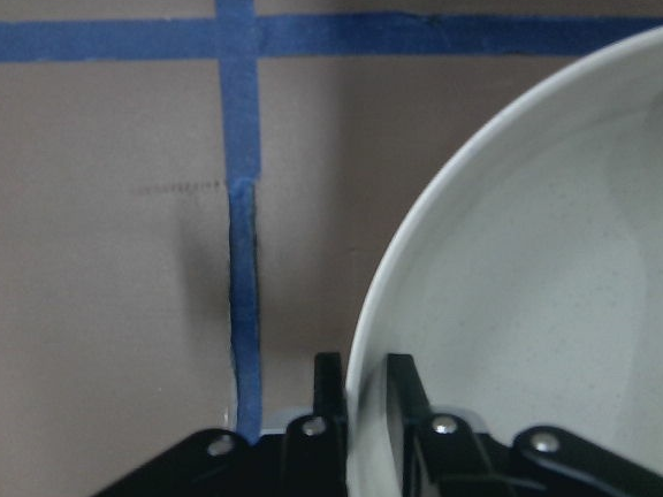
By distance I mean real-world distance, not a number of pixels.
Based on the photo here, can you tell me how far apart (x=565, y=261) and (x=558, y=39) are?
59 millimetres

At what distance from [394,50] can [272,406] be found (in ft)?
0.37

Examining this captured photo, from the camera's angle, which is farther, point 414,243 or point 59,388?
point 59,388

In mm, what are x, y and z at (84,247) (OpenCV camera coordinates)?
(-71, 0, 154)

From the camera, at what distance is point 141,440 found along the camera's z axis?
0.562ft

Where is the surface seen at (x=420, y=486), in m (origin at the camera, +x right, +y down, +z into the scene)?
(0.018, 0.048, 0.108)

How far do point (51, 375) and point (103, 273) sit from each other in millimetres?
38

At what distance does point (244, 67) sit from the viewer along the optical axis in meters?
0.14

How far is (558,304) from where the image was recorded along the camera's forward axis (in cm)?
15.0

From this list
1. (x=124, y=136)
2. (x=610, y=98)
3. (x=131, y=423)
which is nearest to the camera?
(x=610, y=98)

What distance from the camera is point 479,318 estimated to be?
149 millimetres

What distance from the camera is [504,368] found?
0.15 m

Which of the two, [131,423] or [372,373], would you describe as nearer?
[372,373]

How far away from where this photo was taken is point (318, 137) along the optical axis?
149 millimetres

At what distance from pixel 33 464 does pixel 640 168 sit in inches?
7.89

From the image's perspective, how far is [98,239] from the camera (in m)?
0.15

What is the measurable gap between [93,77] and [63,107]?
12 mm

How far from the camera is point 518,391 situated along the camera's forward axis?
155 millimetres

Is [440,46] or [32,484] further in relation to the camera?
[32,484]

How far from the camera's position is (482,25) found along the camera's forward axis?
0.468 ft

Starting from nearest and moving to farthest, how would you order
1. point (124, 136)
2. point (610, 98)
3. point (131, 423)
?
point (610, 98) → point (124, 136) → point (131, 423)

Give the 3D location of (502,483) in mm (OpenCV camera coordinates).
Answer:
(27, 37, 85)

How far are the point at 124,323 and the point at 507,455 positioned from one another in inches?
4.42
